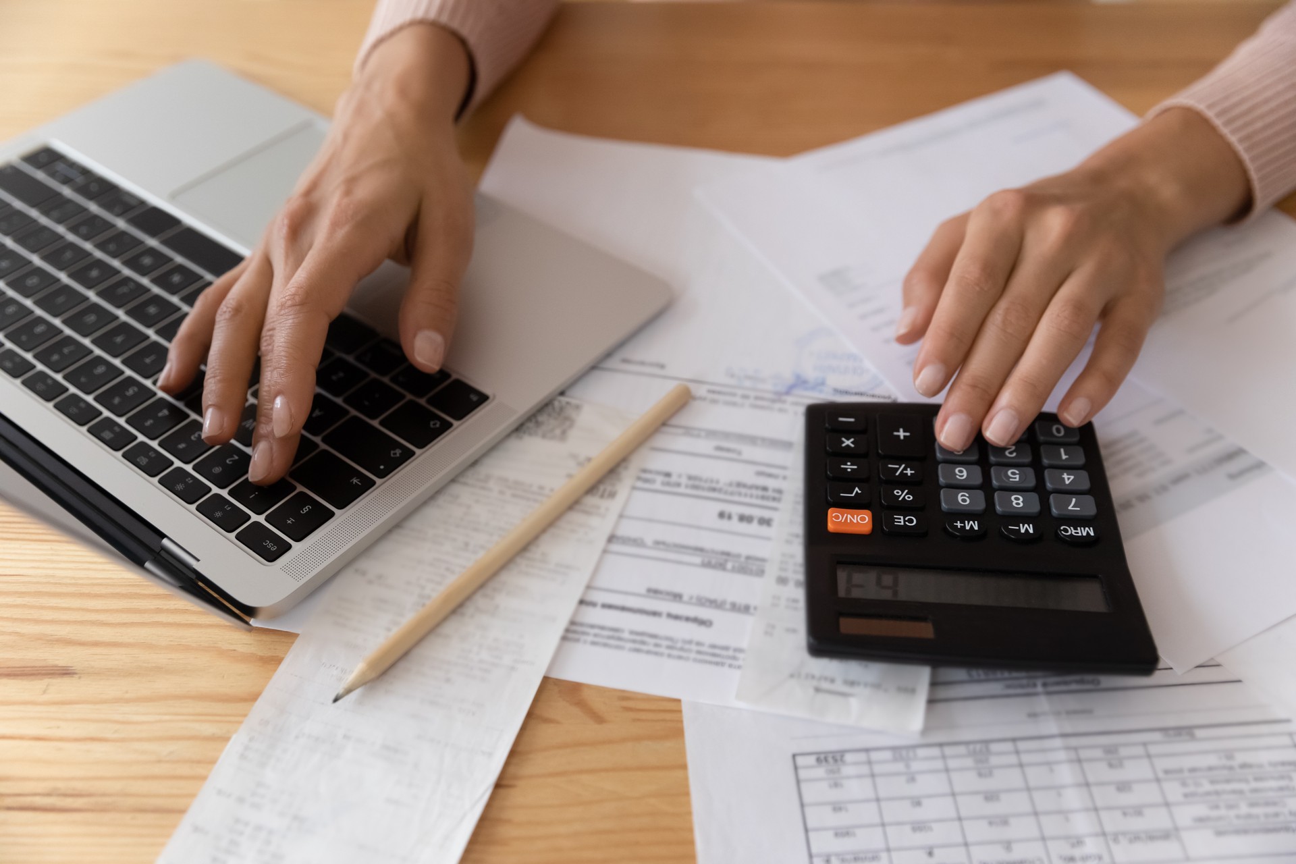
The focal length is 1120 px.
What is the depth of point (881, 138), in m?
0.673
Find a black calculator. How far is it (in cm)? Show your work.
Location: (966, 545)
Edges: (805, 494), (1142, 607)
Apparent size = sqrt((1142 - 805)^2 + (607 - 494)^2) = 355 px
Real size: about 14.1 cm
Distance = focal length * real size / apparent size = 1120 * 14.1 / 355 = 44.5 cm
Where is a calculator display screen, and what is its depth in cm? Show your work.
Location: (972, 587)
Edges: (838, 579), (1104, 595)
Apparent size = sqrt((1104 - 838)^2 + (595 - 579)^2) = 266 px
Real size: about 10.3 cm
Distance = focal length * real size / apparent size = 1120 * 10.3 / 266 = 43.4 cm
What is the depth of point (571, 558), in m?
0.472
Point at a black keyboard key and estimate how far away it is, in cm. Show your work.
Location: (368, 447)
Edges: (328, 434), (408, 460)
Apparent size = sqrt((408 - 328)^2 + (460 - 434)^2) = 84 px
Real size: about 3.7 cm
Distance = focal length * real size / apparent size = 1120 * 3.7 / 84 = 49.3 cm
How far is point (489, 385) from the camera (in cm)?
51.9
